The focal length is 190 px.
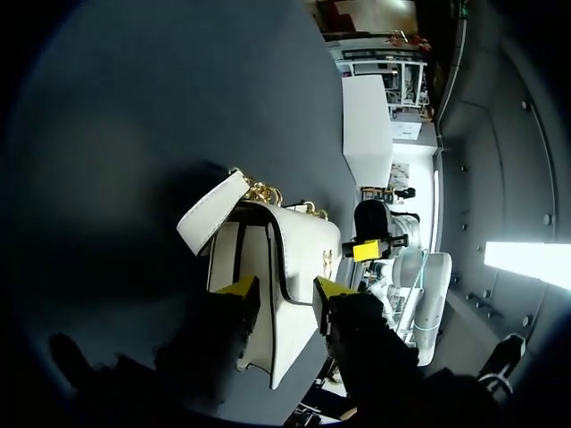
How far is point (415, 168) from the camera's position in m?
4.213

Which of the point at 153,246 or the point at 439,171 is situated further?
the point at 439,171

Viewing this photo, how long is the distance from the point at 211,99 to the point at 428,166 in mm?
5723

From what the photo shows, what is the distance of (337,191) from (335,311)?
1.452ft

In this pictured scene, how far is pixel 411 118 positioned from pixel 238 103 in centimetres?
467.6

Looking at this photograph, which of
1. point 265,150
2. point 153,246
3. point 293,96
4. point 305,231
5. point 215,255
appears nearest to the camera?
point 153,246

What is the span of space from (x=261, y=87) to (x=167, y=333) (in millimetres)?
241

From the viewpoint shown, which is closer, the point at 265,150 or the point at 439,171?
the point at 265,150

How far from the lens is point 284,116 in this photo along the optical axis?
0.216 metres

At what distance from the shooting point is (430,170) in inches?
157.07

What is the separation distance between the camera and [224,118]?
134mm

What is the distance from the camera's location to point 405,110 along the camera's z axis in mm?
3125

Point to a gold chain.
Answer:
[268,191]

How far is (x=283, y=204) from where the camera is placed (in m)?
0.232

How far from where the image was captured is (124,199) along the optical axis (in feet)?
0.244

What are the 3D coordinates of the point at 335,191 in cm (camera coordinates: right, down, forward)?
(12.9, -5.4, 46.6)

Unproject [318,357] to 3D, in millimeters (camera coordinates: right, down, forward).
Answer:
(125, 549, 554)

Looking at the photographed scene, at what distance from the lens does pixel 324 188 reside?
37.7cm
